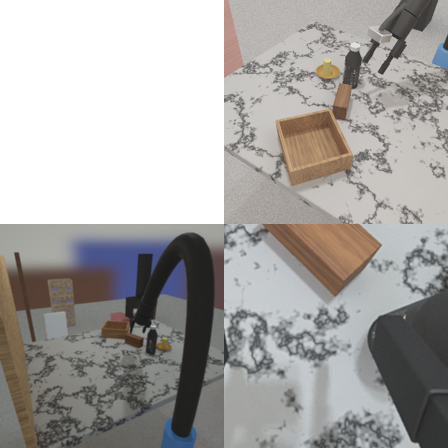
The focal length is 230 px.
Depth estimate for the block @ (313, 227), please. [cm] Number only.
16.1
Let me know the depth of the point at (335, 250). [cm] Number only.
16.3
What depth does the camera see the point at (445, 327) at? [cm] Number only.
10.6
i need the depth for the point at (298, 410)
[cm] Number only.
21.0
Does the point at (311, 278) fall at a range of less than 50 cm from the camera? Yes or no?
Yes.
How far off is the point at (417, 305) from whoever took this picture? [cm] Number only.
13.9
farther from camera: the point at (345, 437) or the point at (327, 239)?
point at (345, 437)
